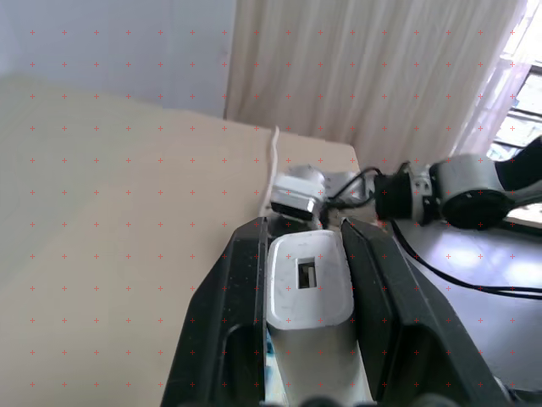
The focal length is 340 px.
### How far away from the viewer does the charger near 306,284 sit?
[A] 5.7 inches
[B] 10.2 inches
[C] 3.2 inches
[C] 3.2 inches

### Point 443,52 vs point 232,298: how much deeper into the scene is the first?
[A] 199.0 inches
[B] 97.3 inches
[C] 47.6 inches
[C] 47.6 inches

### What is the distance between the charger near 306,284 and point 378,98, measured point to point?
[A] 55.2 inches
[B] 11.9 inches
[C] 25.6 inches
[A] 55.2 inches

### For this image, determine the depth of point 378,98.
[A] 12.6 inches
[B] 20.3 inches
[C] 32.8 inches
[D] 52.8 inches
[D] 52.8 inches

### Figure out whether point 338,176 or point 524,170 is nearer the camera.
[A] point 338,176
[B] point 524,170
[B] point 524,170

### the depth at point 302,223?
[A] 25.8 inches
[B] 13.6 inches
[B] 13.6 inches

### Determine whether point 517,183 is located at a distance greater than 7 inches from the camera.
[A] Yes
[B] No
[A] Yes

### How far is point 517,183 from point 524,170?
0.5 inches.

